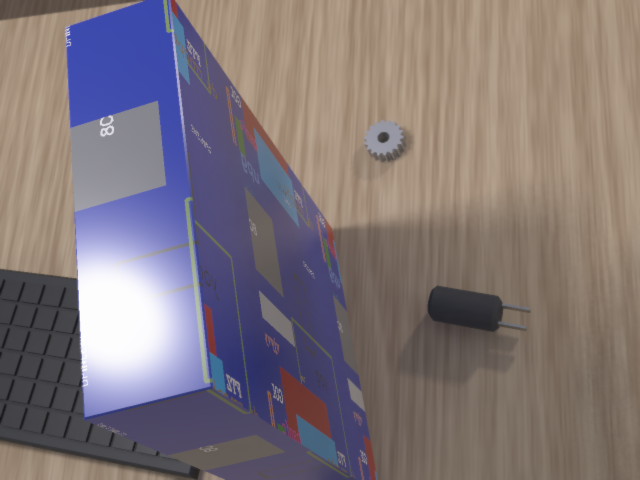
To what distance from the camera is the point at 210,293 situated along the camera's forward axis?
390mm

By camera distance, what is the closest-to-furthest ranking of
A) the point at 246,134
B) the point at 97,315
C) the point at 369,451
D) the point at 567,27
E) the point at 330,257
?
the point at 97,315 < the point at 246,134 < the point at 369,451 < the point at 330,257 < the point at 567,27

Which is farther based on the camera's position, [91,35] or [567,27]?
[567,27]

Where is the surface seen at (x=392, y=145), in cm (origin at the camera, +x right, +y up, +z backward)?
(5.4, 7.0, -70.0)

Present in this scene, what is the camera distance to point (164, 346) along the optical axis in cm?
37.5

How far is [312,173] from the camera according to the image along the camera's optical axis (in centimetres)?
72.5

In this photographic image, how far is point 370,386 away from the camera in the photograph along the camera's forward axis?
0.647 m

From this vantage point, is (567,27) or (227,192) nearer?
(227,192)

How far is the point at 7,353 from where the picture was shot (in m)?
0.720

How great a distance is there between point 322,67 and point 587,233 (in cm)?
25.3

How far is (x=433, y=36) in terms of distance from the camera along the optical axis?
74.1cm

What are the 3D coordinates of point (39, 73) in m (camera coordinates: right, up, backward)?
(-0.251, 0.149, -0.845)

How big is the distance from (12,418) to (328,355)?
26.9cm

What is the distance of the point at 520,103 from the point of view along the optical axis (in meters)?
0.697

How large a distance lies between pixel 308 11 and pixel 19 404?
388mm

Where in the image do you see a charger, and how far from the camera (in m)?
(470, 309), 0.619 m

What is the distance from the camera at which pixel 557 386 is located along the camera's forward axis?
61.1 cm

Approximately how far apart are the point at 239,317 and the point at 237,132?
124 mm
